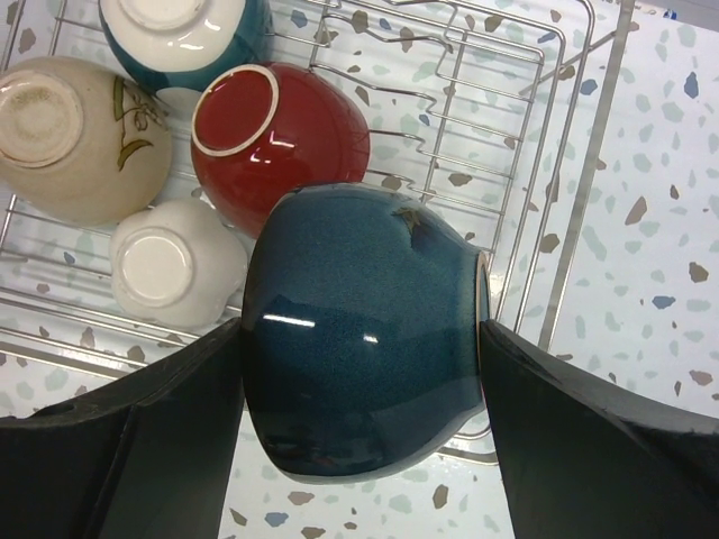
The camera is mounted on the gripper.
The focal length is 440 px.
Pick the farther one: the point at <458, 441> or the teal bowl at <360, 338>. Farther: the point at <458, 441>
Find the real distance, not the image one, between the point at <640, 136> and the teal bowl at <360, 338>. Somewhere around 36.5 centimetres.
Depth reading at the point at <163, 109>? Somewhere near 33.5 centimetres.
